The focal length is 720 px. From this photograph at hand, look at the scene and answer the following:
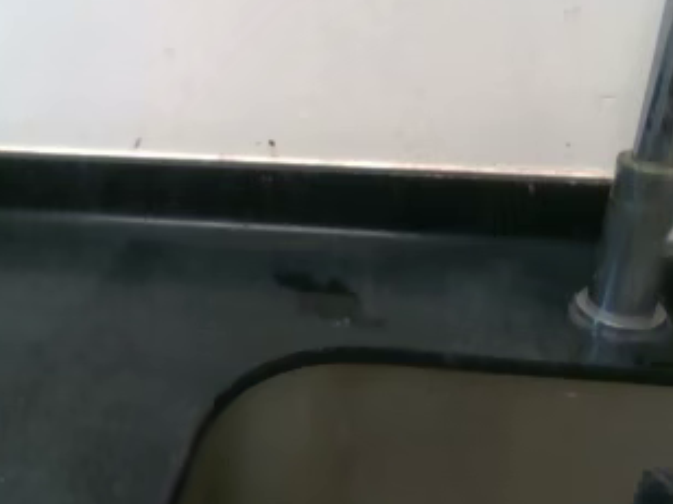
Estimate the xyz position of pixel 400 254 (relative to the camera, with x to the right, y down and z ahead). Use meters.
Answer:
(0.043, 0.001, 0.498)

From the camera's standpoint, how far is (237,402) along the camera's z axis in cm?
36.2

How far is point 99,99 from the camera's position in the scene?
50.9cm

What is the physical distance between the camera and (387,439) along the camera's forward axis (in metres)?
0.36

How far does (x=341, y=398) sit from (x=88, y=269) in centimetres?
21.1

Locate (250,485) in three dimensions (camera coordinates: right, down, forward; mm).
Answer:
(-42, 111, 340)

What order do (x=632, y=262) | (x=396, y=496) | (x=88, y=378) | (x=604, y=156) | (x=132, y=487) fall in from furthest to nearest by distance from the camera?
1. (x=604, y=156)
2. (x=632, y=262)
3. (x=88, y=378)
4. (x=396, y=496)
5. (x=132, y=487)

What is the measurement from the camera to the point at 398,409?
370 millimetres

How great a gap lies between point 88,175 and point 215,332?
19.0 centimetres

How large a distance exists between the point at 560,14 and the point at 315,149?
182 mm

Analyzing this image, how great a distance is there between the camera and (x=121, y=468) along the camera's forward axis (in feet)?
1.05

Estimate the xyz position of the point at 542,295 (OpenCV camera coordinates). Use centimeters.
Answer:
(12.7, 2.7, 45.7)

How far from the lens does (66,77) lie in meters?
0.50

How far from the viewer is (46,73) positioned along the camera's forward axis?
1.650 ft

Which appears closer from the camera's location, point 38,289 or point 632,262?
point 632,262

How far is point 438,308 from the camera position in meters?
0.44

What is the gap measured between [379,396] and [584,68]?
258 millimetres

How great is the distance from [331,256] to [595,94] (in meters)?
0.20

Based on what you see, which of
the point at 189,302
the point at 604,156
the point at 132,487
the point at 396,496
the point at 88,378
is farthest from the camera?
the point at 604,156

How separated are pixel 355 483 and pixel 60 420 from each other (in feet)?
0.49

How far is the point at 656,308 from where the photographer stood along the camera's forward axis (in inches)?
16.84

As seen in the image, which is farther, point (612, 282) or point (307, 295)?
point (307, 295)

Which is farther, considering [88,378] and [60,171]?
[60,171]
